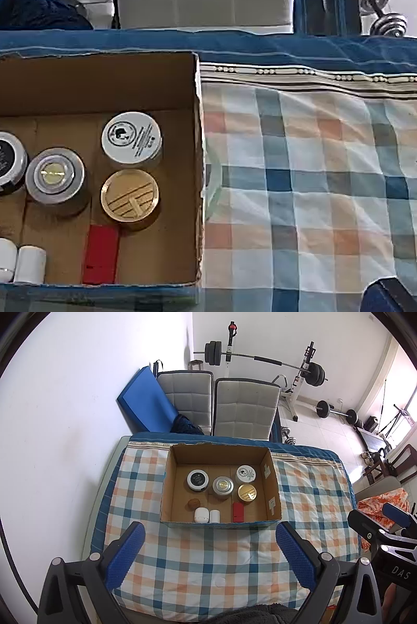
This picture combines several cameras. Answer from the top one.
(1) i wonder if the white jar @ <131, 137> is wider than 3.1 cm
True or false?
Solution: True.
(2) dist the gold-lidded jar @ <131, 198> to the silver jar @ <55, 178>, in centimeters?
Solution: 8.4 cm.
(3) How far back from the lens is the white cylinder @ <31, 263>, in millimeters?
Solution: 487 mm.
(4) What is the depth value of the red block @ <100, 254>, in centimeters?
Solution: 49.9 cm.
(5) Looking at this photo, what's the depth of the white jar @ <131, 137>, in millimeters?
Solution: 532 mm.
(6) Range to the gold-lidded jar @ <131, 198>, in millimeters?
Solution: 508 mm.
